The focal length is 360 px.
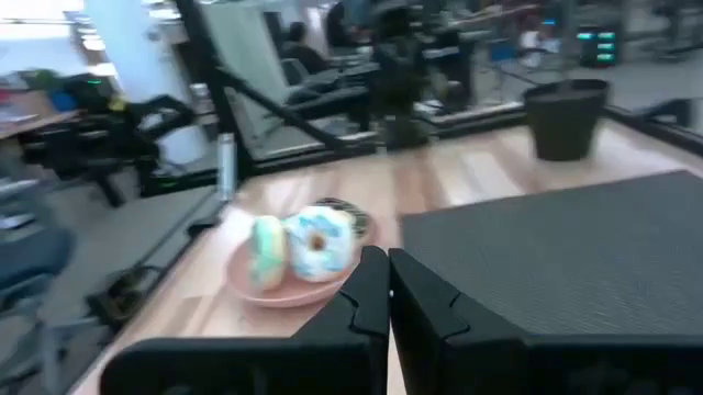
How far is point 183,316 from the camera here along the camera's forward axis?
0.404 m

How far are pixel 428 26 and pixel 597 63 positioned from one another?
150.71 inches

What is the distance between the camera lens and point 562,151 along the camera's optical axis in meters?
0.523

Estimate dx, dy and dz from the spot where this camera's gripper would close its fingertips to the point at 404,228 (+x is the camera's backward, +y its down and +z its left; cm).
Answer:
(-35.1, 1.6, -5.6)

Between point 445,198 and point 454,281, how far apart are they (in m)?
0.181

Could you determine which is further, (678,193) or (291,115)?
(291,115)

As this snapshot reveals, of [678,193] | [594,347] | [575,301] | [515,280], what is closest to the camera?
[594,347]

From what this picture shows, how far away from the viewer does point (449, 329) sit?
0.060 metres

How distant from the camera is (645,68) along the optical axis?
3257 mm

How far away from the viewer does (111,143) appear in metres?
0.714

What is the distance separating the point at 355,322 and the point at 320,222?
317 mm

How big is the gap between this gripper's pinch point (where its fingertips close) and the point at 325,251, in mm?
272

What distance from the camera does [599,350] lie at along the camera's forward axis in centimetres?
3.5

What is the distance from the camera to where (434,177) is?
0.583m

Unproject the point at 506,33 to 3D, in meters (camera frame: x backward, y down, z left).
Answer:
(-3.567, -1.690, -1.548)

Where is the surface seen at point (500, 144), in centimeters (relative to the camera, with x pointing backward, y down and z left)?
(-64.7, -10.4, -26.7)

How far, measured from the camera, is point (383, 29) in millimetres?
562

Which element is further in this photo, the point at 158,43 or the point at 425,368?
the point at 158,43

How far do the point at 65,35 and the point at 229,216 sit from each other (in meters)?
3.250

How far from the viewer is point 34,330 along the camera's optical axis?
153.4cm

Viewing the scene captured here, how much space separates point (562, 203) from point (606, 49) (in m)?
3.917

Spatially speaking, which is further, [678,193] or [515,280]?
[678,193]

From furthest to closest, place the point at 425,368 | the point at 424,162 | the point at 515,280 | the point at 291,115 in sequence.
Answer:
the point at 291,115 > the point at 424,162 > the point at 515,280 > the point at 425,368

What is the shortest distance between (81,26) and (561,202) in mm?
3658

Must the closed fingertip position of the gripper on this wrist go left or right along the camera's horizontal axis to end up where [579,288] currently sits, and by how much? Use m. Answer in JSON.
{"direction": "right", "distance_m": 0.185}

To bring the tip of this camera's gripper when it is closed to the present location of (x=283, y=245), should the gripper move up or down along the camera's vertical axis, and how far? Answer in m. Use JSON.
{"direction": "down", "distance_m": 0.028}

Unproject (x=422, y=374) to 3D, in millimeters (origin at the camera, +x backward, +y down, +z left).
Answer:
(-72, 35, -14)
